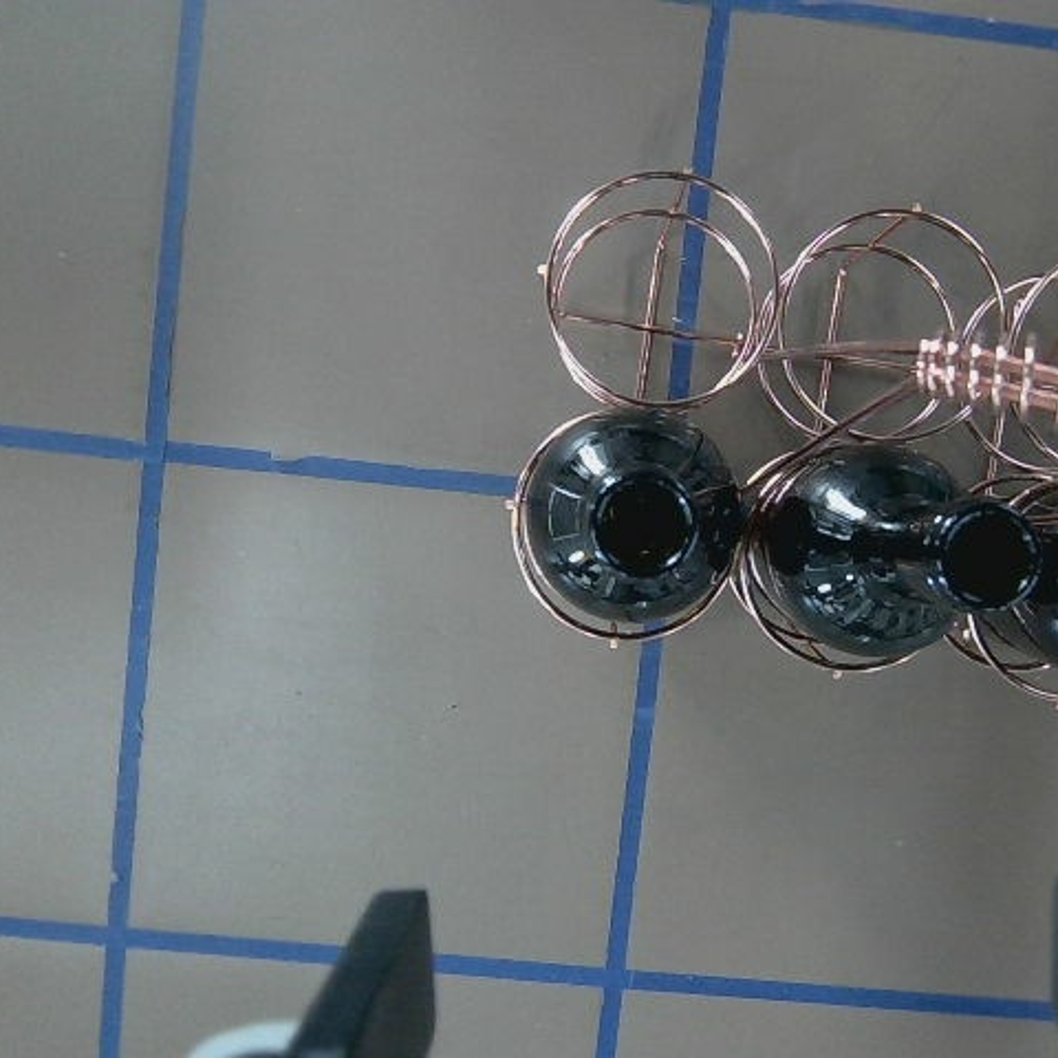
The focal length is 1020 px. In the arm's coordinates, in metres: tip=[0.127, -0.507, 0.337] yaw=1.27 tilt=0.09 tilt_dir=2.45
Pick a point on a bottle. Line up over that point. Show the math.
Bottle: pixel (871, 545)
Going straight down, the gripper lands at: (664, 639)
Gap right in the image ≈ 0.055 m
Gap up in the image ≈ 0.050 m
Image right, in the arm's axes = (cos(yaw), sin(yaw)) = (cos(1.27), sin(1.27)) = (0.296, 0.955)
Image up, in the arm's axes = (-sin(yaw), cos(yaw)) = (-0.955, 0.296)
Move = gap right × image right + gap up × image up = 0.055 × (0.296, 0.955) + 0.050 × (-0.955, 0.296) = (-0.031, 0.067) m
Target = tip + move = (0.127, -0.507) + (-0.031, 0.067) = (0.096, -0.440) m
Distance to move = √((-0.031)² + 0.067²) = 0.074 m
Already lined up (within 0.02 m)? 0.074 ≥ 0.02, so no
